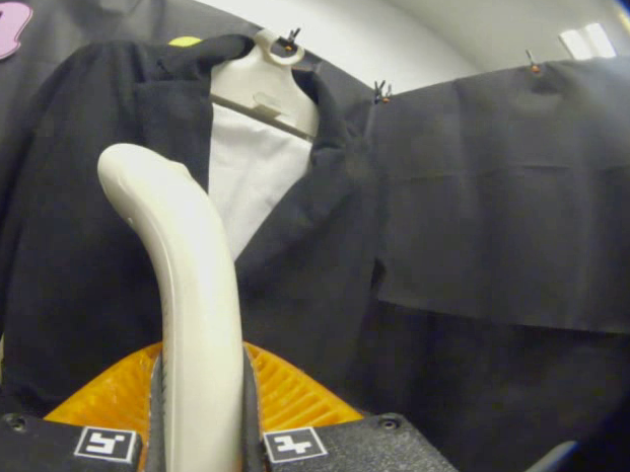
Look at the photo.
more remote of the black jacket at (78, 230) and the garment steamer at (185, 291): the black jacket
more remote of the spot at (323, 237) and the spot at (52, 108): the spot at (323, 237)
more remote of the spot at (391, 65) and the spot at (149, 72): the spot at (391, 65)
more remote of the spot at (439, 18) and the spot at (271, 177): the spot at (439, 18)
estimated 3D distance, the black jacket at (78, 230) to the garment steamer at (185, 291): 134 mm
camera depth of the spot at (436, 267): 764 mm
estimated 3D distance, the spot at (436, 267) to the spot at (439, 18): 1742 mm
